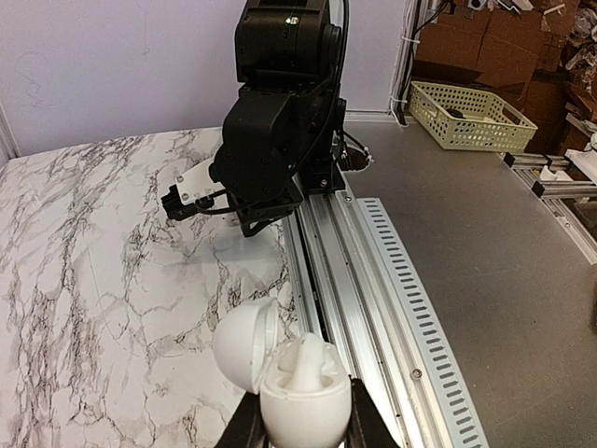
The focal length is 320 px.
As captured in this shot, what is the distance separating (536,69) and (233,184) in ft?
9.09

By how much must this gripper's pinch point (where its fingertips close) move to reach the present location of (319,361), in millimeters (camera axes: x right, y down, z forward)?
(3, -20, -18)

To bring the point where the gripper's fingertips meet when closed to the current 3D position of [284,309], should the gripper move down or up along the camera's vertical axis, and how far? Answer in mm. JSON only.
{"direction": "down", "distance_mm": 33}

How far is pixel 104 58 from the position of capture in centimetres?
51.4

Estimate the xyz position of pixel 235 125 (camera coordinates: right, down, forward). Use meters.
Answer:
(-0.047, -0.072, 0.205)

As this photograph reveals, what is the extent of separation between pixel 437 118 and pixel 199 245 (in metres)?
0.55

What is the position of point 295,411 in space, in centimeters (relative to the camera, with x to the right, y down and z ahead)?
(-0.2, 4.2, 6.5)

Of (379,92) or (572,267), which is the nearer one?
(572,267)

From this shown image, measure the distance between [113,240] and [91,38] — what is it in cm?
46.1

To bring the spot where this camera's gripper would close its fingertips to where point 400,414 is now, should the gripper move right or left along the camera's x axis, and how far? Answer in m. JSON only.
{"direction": "right", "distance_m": 0.091}

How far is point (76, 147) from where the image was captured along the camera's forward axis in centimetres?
58.2

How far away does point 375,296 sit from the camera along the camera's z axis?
0.35 m

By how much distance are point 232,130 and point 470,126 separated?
1.919ft

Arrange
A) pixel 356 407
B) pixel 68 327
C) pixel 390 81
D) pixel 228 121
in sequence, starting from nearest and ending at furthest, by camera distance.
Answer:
pixel 356 407 < pixel 228 121 < pixel 68 327 < pixel 390 81

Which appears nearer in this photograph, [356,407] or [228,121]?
[356,407]

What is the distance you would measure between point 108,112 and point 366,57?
603 millimetres

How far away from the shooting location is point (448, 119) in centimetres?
58.7

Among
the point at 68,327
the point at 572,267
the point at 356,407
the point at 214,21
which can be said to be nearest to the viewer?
the point at 356,407

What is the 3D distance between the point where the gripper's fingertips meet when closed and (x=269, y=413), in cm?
2.8

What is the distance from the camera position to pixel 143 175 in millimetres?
507

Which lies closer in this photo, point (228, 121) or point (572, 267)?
point (228, 121)

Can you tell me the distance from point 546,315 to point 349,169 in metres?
0.39

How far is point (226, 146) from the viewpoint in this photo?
0.22 metres

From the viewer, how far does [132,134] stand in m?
0.65

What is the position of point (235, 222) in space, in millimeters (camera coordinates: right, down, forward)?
(-95, -11, 432)

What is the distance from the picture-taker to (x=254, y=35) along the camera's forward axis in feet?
0.70

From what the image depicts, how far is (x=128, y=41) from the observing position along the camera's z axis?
505mm
